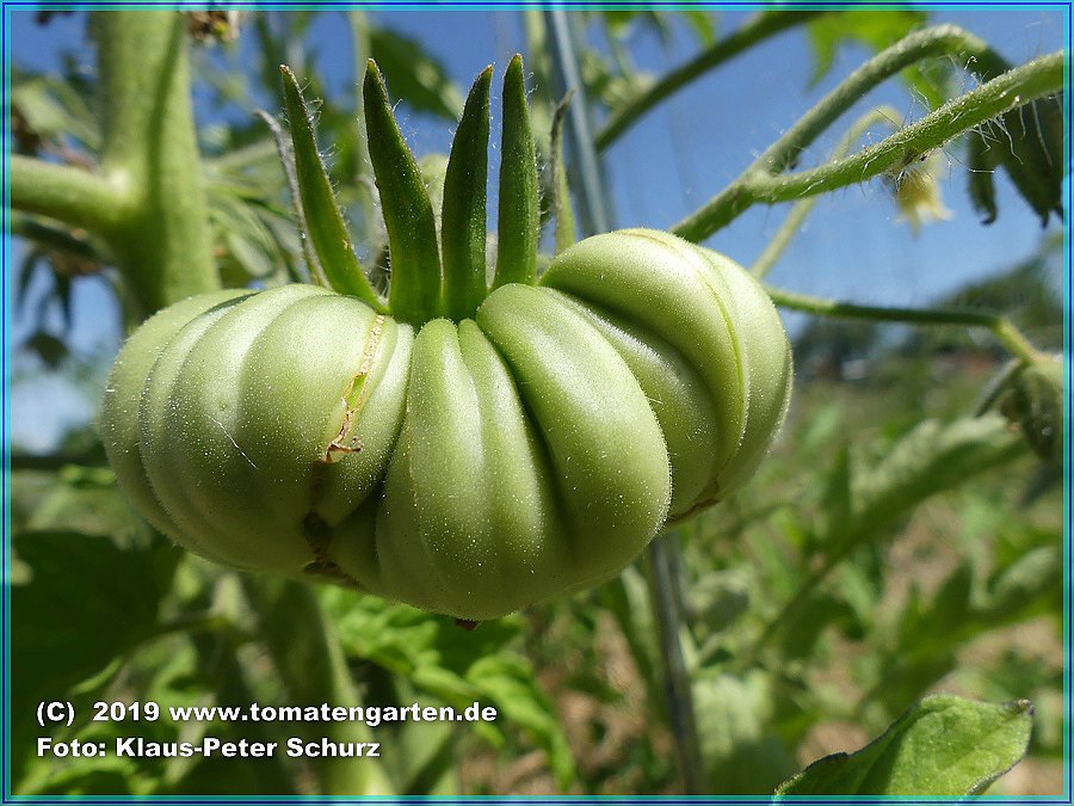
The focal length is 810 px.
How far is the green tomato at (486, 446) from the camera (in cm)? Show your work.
Opposite edges: (122, 489), (790, 389)
Real size ≈ 6.9 cm
Size in the image = √((790 - 122)² + (489 - 389)²) = 675 px
Distance = focal length · real size / size in the image = 810 · 6.9 / 675 = 8.3 cm
